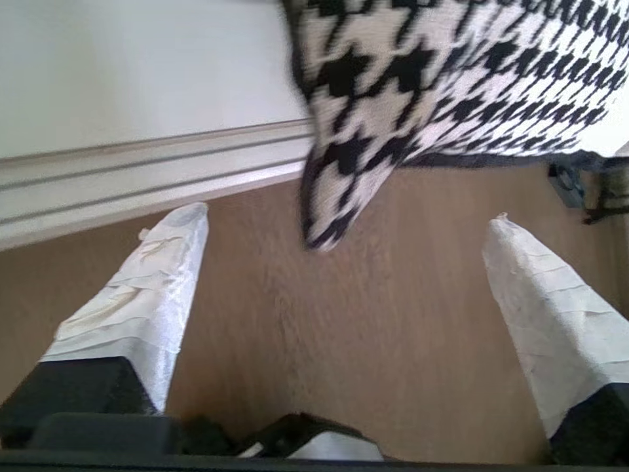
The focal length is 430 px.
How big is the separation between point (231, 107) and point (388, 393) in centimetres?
72.0

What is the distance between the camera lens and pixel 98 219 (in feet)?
1.914

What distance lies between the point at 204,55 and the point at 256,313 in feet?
1.471

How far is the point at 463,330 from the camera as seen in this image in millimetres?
1203

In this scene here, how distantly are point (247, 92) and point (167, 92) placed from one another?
14.7 cm

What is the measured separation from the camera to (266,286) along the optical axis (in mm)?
795

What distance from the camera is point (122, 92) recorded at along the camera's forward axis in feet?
2.009

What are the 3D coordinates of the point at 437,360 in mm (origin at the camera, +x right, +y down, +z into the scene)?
(322, 329, 1126)

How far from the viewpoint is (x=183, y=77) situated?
26.50 inches

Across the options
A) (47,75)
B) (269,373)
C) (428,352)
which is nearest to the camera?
(47,75)

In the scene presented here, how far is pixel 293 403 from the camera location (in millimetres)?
823

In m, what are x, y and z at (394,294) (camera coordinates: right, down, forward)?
(0.189, 0.138, 1.019)

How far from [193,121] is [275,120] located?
0.161m

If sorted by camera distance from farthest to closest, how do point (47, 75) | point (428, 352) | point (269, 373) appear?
1. point (428, 352)
2. point (269, 373)
3. point (47, 75)

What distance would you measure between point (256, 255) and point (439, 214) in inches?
22.91

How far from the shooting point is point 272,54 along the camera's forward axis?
787 mm

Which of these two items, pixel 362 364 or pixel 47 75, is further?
pixel 362 364

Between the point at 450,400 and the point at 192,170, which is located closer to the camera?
the point at 192,170

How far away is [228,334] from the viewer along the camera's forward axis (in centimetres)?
74.4

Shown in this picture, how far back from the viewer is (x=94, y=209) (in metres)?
0.581

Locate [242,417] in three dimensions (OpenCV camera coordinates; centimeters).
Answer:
(-12.9, 32.1, 75.1)

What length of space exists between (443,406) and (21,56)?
1162 mm
